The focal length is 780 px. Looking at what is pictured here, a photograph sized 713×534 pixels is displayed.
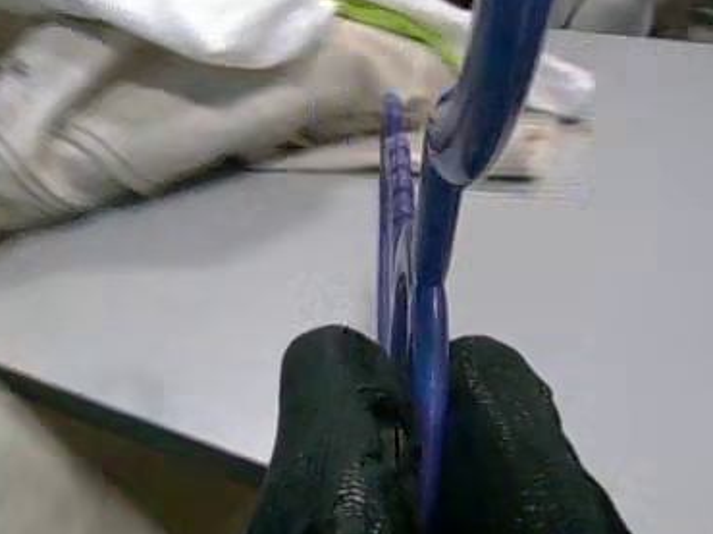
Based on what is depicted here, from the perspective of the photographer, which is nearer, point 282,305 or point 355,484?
point 355,484

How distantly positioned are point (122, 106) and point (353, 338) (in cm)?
36.4

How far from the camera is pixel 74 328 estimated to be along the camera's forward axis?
0.34 m

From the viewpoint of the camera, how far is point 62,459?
299 millimetres

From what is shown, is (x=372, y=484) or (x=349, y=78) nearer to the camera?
(x=372, y=484)

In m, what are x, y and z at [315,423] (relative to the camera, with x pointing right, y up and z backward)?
(-0.004, -0.014, -0.071)

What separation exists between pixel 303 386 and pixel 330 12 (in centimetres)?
40.5

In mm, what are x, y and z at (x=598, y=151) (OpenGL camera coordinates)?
(158, 75, -519)

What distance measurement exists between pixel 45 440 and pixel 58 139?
164mm

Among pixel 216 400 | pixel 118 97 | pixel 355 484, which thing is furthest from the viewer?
pixel 118 97

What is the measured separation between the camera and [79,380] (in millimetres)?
301

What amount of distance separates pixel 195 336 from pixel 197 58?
16.1 centimetres

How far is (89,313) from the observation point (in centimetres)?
34.6

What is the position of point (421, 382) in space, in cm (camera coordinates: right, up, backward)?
(0.7, -1.2, -8.0)

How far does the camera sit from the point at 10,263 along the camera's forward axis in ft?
1.25

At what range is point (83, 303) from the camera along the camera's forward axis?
35.1cm

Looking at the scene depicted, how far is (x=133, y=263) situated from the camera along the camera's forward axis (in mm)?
381

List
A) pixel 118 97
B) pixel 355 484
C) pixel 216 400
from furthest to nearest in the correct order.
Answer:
pixel 118 97 → pixel 216 400 → pixel 355 484

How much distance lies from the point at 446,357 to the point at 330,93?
1.319ft

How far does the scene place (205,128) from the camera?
43.6 cm

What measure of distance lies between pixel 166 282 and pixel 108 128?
9.7cm

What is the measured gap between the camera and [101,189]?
1.384 feet

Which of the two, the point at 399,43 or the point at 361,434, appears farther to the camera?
the point at 399,43
